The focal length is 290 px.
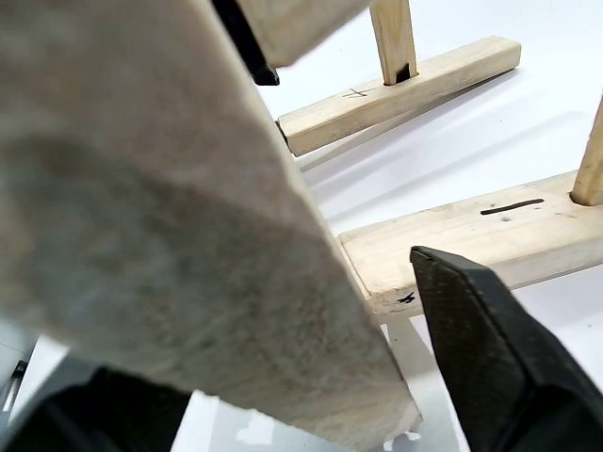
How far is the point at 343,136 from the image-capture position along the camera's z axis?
22.3cm

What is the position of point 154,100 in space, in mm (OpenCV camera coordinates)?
(-19, -17, 35)

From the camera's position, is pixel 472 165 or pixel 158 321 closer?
pixel 158 321

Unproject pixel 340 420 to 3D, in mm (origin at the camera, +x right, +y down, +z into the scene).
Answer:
(8, 50, 79)

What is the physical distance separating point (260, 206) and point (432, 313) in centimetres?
6.6

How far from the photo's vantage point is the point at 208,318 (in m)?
0.047

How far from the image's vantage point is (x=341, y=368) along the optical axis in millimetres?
74

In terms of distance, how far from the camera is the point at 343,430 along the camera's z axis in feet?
0.274

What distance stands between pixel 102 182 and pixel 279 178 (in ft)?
0.073

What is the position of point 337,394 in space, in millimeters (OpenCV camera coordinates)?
(7, 40, 74)

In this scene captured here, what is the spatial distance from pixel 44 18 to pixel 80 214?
0.070ft

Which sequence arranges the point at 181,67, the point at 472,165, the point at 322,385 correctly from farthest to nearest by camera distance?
the point at 472,165
the point at 322,385
the point at 181,67

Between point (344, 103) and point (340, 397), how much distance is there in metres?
0.209

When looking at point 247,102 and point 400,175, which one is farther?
point 400,175

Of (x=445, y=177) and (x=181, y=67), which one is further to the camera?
(x=445, y=177)

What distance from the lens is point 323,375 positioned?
6.6 centimetres

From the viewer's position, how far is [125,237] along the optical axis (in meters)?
0.038

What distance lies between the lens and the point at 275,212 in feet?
0.139

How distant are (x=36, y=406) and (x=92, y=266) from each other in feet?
0.080

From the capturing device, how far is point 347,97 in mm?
226

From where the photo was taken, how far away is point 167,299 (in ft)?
0.140

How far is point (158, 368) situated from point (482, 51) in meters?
0.292

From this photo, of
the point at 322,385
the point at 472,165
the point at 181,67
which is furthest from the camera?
the point at 472,165
